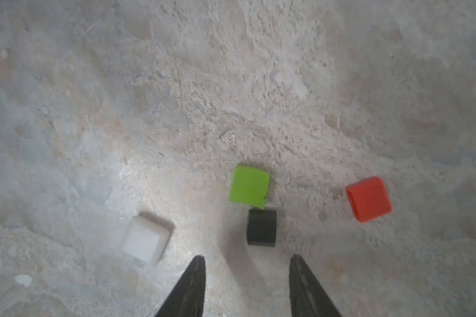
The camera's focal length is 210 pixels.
The green cap @ column 250, row 186 is at a depth of 10.4 centimeters.
The red cap @ column 368, row 198 lies roughly 6.6 centimeters from the fingertips.
The lateral move that lines the hand up with the black USB cap @ column 261, row 226 is 0.7 centimeters to the right.
The separation between the fingertips and the white cap @ column 145, row 243 measures 5.7 centimeters.
Relative to where the gripper currently aims, the green cap @ column 250, row 186 lies 0.1 centimeters to the right and 2.4 centimeters up.
To be level with the black USB cap @ column 261, row 226, the gripper must still advance 1.5 centimeters.
On the wrist cam picture, the black USB cap @ column 261, row 226 is away from where the fingers aim, vertically, by 0.6 centimeters up.
